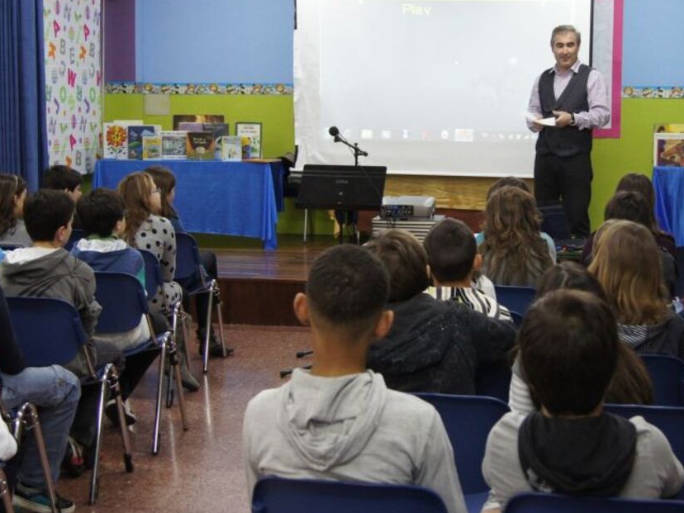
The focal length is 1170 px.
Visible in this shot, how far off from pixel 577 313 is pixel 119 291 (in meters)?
2.76

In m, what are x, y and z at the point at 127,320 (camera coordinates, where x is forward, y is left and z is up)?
(4.53, 0.82, -0.24)

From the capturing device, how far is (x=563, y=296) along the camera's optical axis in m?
2.08

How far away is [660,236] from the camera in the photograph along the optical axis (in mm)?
4986

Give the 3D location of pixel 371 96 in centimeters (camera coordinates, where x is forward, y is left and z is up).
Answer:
(904, -23, 123)

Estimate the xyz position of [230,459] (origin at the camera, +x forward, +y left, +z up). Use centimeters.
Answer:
(455, 43, -78)

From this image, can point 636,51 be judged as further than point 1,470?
Yes

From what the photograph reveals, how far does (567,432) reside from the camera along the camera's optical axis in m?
2.00

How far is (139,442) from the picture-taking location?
4.81 meters

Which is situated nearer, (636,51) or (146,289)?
(146,289)

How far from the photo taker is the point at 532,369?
6.71ft

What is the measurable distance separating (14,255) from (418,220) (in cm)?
398

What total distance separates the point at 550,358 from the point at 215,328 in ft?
16.6

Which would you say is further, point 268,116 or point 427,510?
point 268,116

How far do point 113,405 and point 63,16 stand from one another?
4786 millimetres

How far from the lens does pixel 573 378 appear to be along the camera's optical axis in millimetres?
2005

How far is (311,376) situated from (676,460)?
666 millimetres

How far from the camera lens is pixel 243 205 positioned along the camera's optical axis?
8574 millimetres

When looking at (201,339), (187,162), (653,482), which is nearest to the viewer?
(653,482)

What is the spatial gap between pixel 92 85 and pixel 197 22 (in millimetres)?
971

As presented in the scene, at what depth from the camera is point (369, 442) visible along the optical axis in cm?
209

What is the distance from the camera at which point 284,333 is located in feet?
22.8

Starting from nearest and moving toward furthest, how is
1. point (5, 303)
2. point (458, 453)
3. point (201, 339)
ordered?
point (458, 453)
point (5, 303)
point (201, 339)
